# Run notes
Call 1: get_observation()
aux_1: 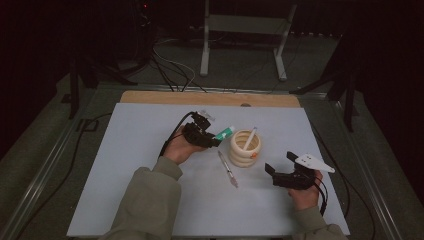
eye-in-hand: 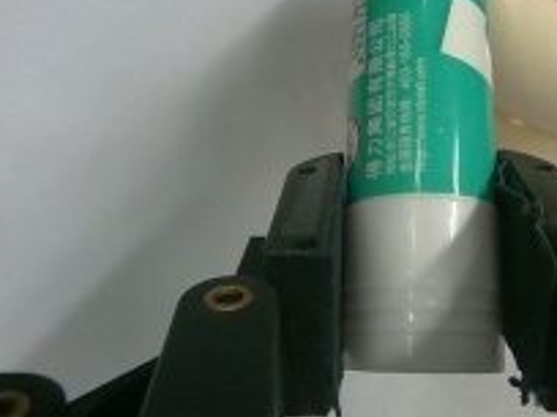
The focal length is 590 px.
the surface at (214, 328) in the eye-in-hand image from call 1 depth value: 6.8 cm
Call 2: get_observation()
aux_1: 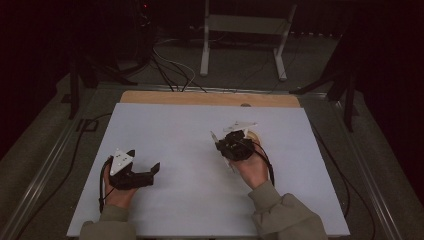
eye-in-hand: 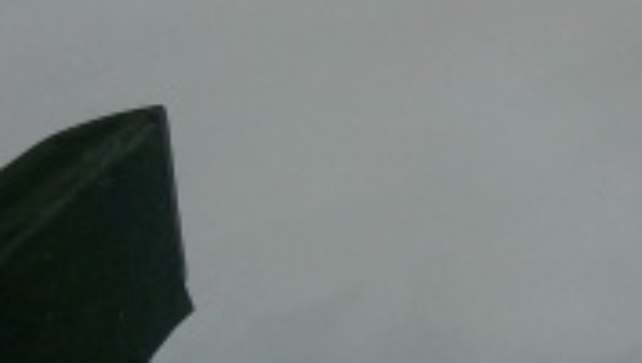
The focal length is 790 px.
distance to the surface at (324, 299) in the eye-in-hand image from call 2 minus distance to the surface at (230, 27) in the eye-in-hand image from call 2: -7.7 cm
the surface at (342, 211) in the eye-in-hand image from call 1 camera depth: 9.2 cm
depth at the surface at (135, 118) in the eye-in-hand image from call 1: 21.1 cm
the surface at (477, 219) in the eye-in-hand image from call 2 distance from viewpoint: 20.3 cm
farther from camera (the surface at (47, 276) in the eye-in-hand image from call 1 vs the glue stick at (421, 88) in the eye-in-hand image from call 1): the surface at (47, 276) in the eye-in-hand image from call 1
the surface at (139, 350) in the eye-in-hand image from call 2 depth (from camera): 8.6 cm
